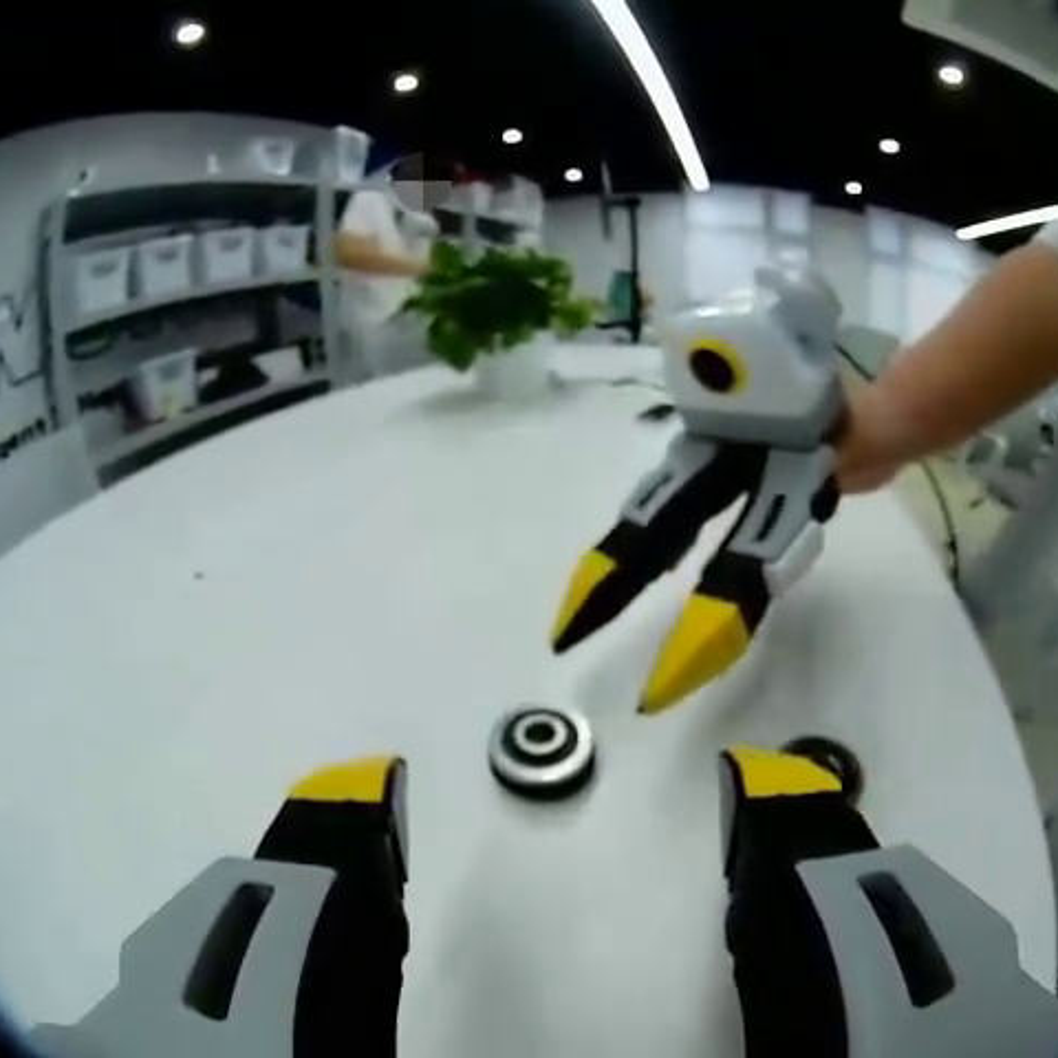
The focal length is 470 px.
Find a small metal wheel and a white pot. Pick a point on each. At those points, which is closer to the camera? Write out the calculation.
Small metal wheel: at (538, 748), depth ~ 16.5 cm
White pot: at (514, 373), depth ~ 78.9 cm
Compare the depths: 16.5 < 78.9
Closer to the camera: small metal wheel
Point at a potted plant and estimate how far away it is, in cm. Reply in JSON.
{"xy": [494, 309], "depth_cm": 70.4}
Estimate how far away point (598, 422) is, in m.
0.66
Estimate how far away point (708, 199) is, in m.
3.87
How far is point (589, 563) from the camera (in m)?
0.21
